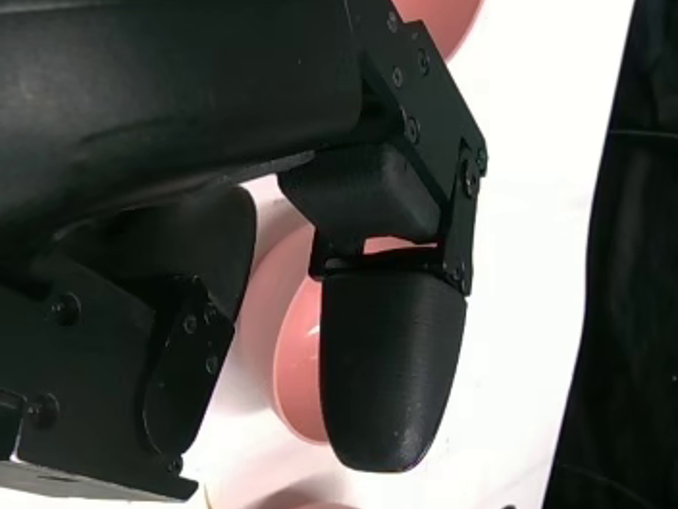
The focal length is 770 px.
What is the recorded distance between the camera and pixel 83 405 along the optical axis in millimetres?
91

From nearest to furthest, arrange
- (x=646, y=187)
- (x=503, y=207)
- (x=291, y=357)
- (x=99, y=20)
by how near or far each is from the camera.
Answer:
(x=99, y=20), (x=291, y=357), (x=503, y=207), (x=646, y=187)

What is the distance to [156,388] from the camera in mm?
102

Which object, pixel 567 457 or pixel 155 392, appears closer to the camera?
pixel 155 392

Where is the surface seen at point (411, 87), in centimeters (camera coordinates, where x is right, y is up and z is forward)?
(1.1, 2.5, 11.7)

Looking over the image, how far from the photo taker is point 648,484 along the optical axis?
0.989 meters

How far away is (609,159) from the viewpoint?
94.0 cm

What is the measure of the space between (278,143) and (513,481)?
0.670 metres

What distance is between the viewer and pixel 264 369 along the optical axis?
1.111ft

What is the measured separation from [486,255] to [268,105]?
1.519 ft

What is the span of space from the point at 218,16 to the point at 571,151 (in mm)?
530

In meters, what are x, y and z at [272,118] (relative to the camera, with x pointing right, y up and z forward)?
(-0.007, 0.014, 0.082)

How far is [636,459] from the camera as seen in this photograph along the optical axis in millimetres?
995

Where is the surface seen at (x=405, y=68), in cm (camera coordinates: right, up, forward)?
(1.0, 2.7, 11.6)

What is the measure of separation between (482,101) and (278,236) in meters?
0.176

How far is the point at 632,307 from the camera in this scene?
3.134ft

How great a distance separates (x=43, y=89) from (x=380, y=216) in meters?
0.067

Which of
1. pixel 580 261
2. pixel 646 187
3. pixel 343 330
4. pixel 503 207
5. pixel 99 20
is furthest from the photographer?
pixel 646 187

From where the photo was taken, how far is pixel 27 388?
85mm

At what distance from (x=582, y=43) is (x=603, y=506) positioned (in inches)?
29.60

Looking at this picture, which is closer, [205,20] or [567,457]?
[205,20]

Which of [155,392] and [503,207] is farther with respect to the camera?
[503,207]

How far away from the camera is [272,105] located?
0.082 m
